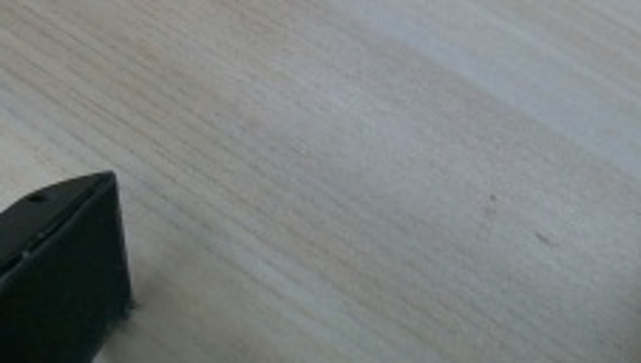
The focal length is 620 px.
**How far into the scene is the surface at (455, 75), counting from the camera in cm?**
It's about 11.3 centimetres away.

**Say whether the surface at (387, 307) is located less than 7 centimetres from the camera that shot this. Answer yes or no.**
no

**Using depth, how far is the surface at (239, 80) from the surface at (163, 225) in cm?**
I get 3.0 centimetres.

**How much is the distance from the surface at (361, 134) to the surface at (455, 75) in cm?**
Roughly 2.1 centimetres in a straight line.

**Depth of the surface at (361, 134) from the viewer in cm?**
It's about 11.0 centimetres away.

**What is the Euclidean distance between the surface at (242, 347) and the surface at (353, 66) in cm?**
5.4 centimetres

